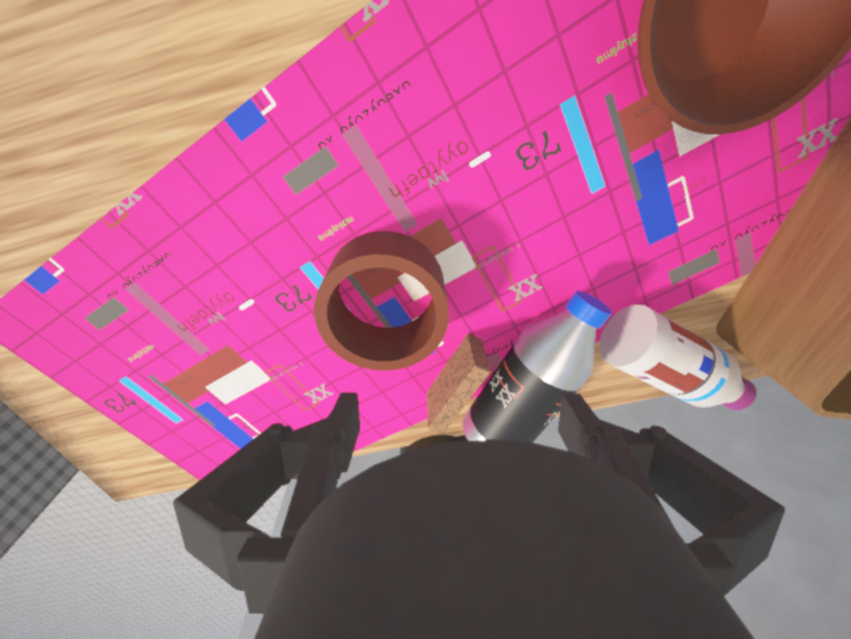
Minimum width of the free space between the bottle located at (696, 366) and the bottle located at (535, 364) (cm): 1.4
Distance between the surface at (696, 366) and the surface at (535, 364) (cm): 12.5
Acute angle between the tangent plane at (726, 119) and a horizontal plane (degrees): 67
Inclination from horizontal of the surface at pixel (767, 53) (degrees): 52
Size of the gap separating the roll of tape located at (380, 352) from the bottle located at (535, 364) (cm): 6.4
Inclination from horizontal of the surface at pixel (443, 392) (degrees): 90
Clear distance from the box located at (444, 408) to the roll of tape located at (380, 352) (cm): 3.5
